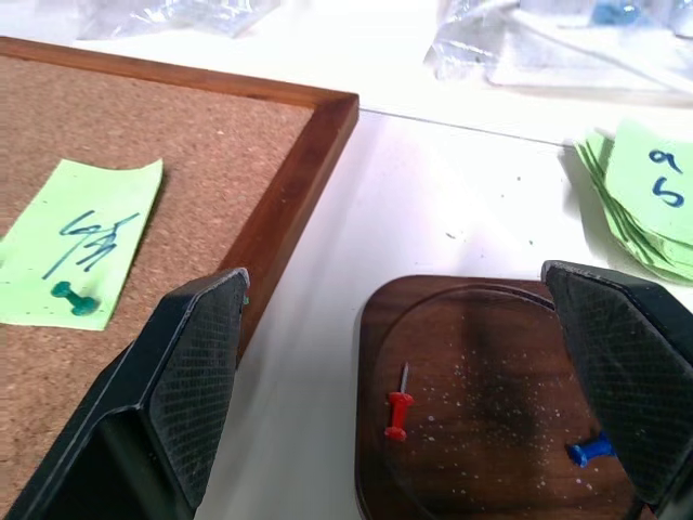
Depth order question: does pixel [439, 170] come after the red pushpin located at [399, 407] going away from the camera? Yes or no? yes
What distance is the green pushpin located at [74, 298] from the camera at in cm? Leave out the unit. 14.7
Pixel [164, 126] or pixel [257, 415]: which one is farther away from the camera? pixel [164, 126]
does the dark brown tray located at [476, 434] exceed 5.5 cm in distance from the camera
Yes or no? yes
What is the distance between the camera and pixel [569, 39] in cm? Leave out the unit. 23.4
